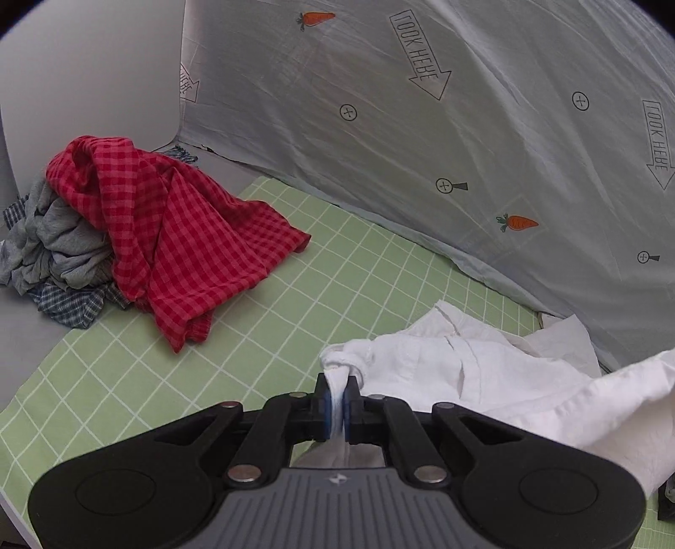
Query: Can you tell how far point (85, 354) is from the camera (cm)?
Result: 25.5 centimetres
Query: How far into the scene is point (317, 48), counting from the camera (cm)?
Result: 36.7 centimetres
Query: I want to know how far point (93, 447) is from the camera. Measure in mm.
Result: 208 millimetres
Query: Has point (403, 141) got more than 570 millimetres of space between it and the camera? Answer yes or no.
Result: no
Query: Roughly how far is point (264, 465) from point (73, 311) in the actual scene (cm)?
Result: 34.4 centimetres
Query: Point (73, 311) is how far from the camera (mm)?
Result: 262 millimetres
